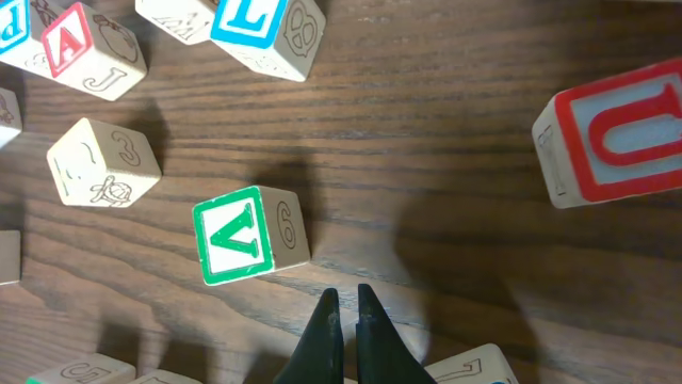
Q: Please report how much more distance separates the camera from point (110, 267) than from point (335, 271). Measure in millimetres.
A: Approx. 42mm
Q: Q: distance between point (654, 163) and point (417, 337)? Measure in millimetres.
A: Approx. 87mm
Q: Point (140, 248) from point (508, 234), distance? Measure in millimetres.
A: Approx. 168mm
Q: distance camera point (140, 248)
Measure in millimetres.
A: Approx. 173mm
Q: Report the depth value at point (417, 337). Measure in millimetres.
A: Approx. 124mm
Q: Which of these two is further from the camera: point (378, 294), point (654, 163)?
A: Point (378, 294)
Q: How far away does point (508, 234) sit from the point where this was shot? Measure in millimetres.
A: Approx. 118mm
